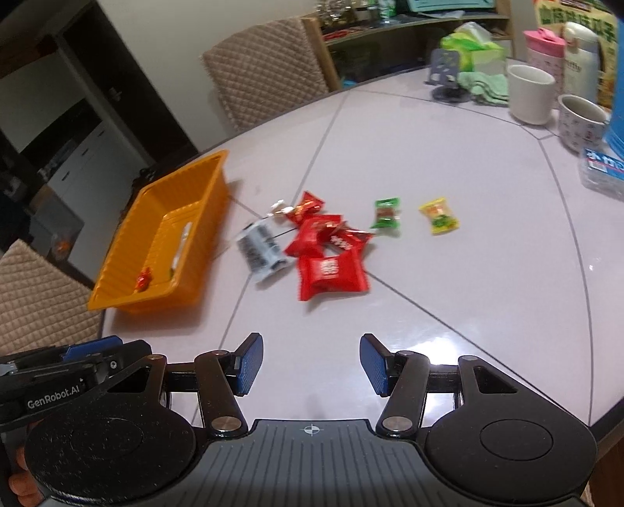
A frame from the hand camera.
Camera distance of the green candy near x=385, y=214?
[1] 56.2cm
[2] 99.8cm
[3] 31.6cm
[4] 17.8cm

[3]

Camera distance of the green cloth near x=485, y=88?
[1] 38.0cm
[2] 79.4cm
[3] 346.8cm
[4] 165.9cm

[1]

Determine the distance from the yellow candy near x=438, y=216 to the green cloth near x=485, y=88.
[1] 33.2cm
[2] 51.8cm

[1]

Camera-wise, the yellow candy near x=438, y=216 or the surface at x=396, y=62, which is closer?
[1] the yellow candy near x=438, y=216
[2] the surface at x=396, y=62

[1]

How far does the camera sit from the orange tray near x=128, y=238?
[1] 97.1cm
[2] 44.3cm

[2]

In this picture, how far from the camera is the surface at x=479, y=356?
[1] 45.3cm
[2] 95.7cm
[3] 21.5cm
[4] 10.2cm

[3]

